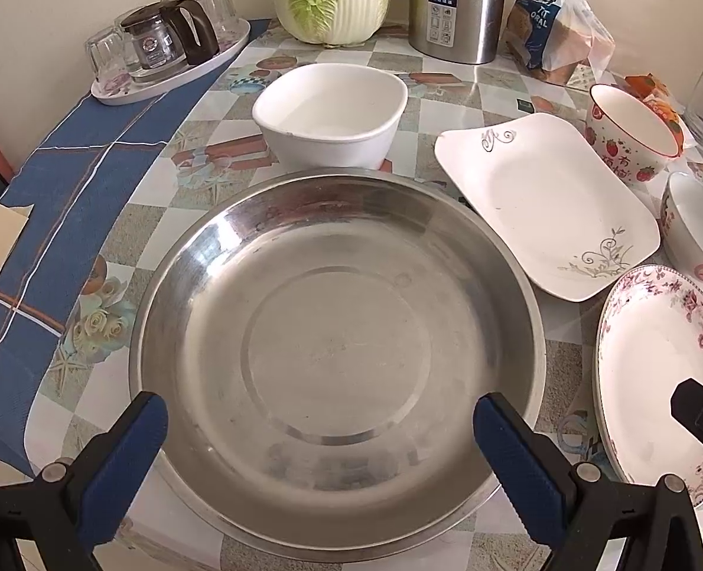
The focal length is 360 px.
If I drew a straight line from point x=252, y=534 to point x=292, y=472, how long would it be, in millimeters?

They're about 48 millimeters apart.

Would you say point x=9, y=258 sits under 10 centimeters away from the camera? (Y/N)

N

